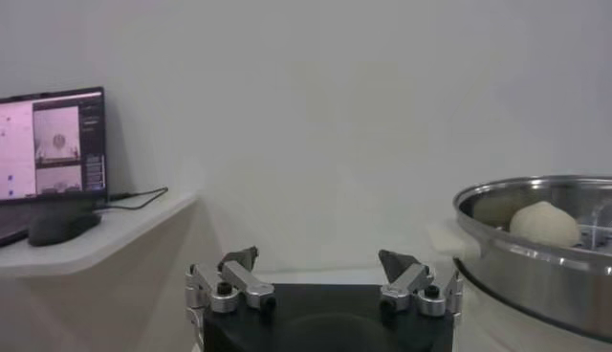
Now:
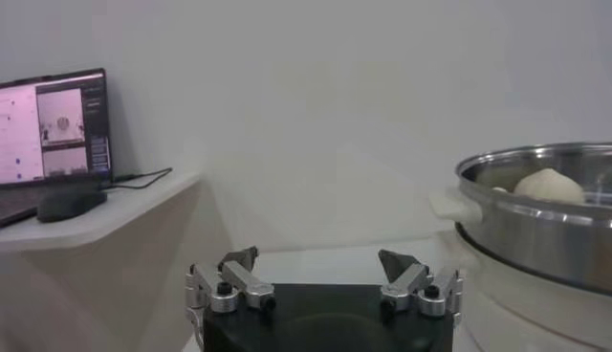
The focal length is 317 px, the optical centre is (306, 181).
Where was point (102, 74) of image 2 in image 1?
[101, 92]
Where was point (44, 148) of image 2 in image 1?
[38, 166]
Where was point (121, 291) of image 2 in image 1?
[112, 311]
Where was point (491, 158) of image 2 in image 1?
[487, 188]
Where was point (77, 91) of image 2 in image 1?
[75, 109]
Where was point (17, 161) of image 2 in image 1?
[9, 177]
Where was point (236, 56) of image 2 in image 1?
[235, 78]
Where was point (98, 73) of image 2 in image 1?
[96, 91]
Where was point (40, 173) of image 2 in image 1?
[33, 191]
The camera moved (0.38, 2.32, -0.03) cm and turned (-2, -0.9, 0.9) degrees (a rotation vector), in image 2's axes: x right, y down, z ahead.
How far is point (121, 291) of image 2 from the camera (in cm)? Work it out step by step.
Match in image 1: (112, 311)
Lens distortion: small
With the camera's turn undone = (112, 311) rotated by (2, 0.9, -0.9) degrees = (123, 300)
Parallax in y = 300 - 291 = 9 px, too small to triangulate
Depth ≈ 80.6 cm
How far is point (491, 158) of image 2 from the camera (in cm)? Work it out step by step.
Match in image 1: (487, 188)
Lens distortion: small
With the camera's turn undone = (487, 188) rotated by (2, 0.9, -0.9) degrees = (494, 174)
Parallax in y = 174 - 158 = 16 px
Pixels from centre = 174 - 181 = -7 px
Depth = (focal length * move down - pixels from centre * move ahead) / parallax = (317 * 2.32 - (-7) * (-0.03)) / 16 = (735.44 - 0.21) / 16 = 735.23 / 16 = 46.0 cm
